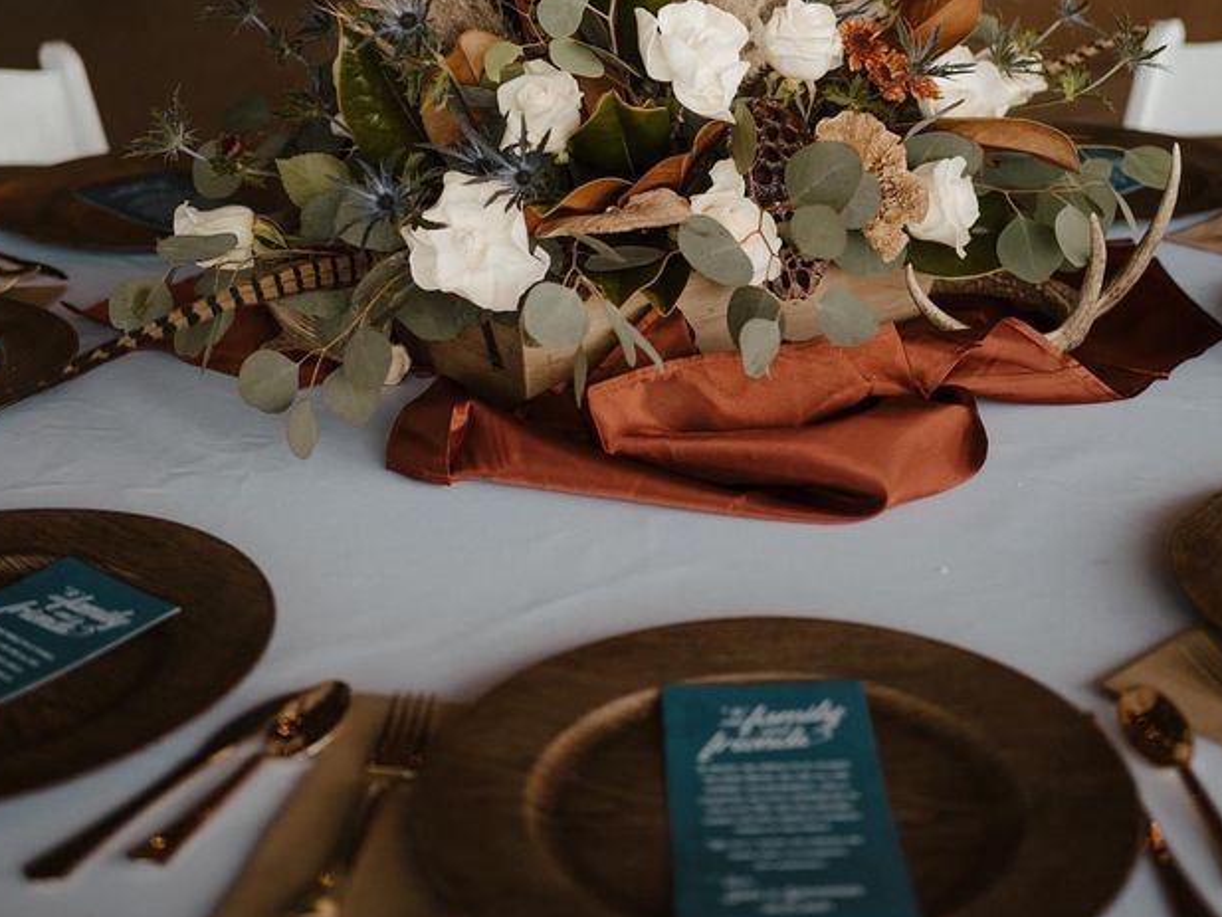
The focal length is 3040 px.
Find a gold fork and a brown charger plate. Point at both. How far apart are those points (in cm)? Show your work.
Gold fork: pixel (363, 815), depth ≈ 136.9 cm
Brown charger plate: pixel (603, 815), depth ≈ 136.7 cm
Gap in the image plane ≈ 10.8 cm
Depth gap = 136.9 - 136.7 = 0.2 cm
Total distance = sqrt(gap in the image plane^2 + depth gap^2) = sqrt(10.8^2 + 0.2^2) = 10.8 cm
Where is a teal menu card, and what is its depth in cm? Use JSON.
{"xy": [781, 813], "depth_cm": 136.1}
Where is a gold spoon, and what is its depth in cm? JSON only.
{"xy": [1177, 751], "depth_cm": 141.7}
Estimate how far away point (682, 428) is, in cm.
177.6
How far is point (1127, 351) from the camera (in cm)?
194.0
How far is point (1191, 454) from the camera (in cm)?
179.1
